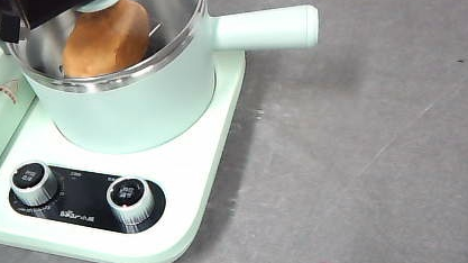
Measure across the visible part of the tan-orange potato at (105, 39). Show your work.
Physical span ~ 7.8 cm
Opposite edges: (61, 55), (150, 24)
Apparent span = sqrt((150 - 61)**2 + (55 - 24)**2) = 94 px
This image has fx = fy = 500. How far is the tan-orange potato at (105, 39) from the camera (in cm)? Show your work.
Depth = focal length * physical span / apparent span = 500 * 7.8 / 94 = 41.5 cm
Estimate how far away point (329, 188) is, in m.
0.439
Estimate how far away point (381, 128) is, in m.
0.466
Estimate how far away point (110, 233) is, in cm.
38.6
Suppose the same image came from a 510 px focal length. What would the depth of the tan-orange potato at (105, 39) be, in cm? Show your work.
Depth = focal length * physical span / apparent span = 510 * 7.8 / 94 = 42.3 cm
